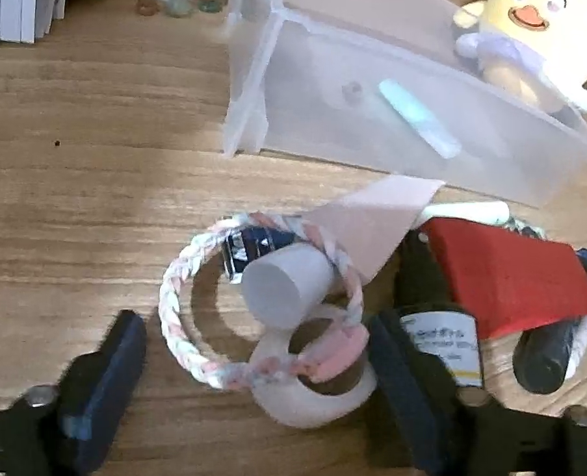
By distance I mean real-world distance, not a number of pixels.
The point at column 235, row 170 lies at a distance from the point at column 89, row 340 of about 103 millimeters.
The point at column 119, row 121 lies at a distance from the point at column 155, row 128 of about 19 millimeters.
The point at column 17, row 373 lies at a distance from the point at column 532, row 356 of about 210 millimeters.
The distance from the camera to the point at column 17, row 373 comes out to 101 millimeters.
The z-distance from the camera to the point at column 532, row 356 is 159 millimeters.
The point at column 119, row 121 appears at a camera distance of 176 millimeters.
